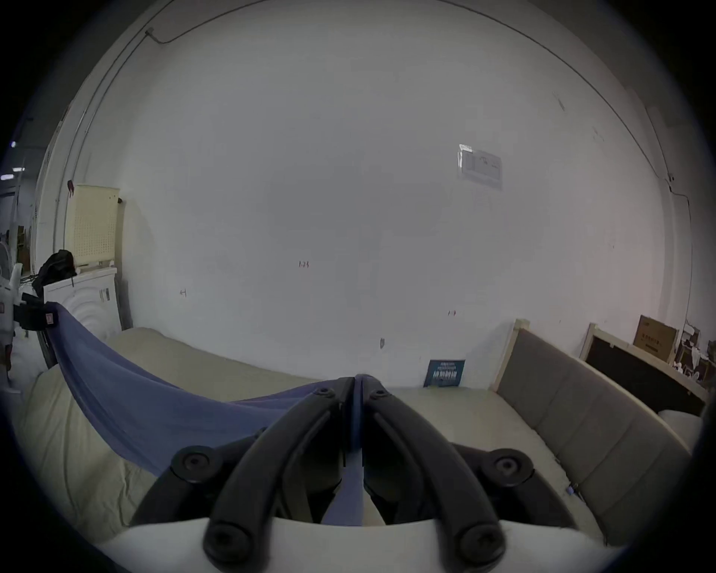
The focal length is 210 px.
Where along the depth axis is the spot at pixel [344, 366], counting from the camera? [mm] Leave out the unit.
845
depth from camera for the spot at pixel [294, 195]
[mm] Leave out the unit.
730
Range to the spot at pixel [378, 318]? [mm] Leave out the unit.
812
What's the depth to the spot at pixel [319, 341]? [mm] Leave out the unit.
828
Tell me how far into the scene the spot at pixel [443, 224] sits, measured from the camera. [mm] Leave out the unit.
748
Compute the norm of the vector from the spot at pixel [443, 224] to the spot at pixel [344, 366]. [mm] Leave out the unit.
693
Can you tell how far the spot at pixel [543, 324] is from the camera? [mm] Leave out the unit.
815
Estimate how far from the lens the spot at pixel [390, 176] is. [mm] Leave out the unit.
718
